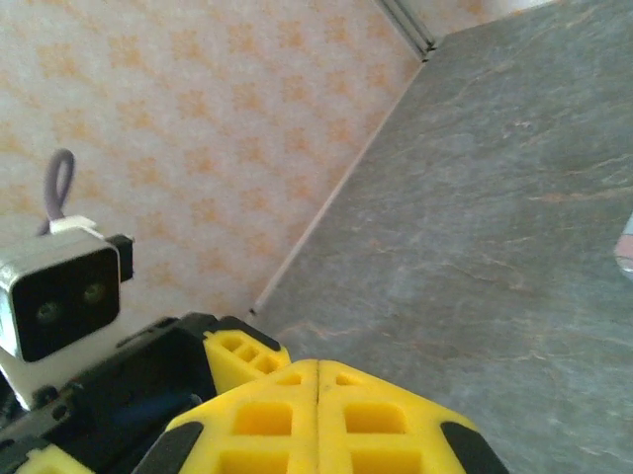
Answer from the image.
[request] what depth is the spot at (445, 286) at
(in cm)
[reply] roughly 42.8 cm
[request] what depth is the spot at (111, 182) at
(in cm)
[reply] roughly 63.6 cm
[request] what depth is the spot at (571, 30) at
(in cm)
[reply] roughly 49.7 cm
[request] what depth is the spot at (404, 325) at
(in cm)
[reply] roughly 44.2 cm
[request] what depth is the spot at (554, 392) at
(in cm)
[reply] roughly 29.9 cm
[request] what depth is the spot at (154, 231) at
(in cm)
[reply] roughly 68.5 cm
